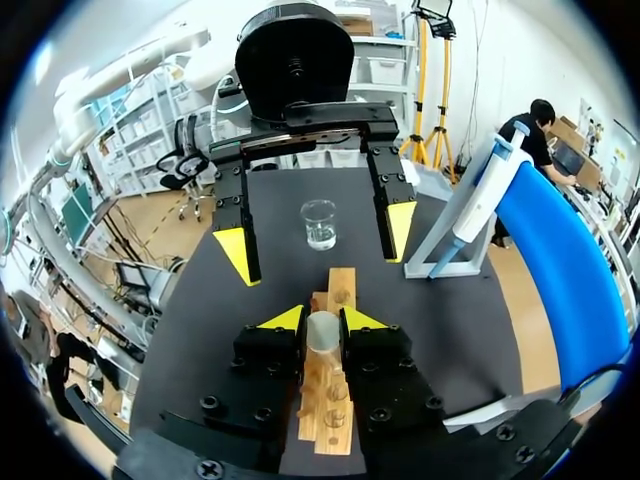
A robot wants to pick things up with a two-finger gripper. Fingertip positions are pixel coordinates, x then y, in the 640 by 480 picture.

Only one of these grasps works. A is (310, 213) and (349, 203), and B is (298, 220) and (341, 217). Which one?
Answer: B

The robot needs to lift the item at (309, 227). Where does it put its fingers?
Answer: [[298, 224], [341, 219]]

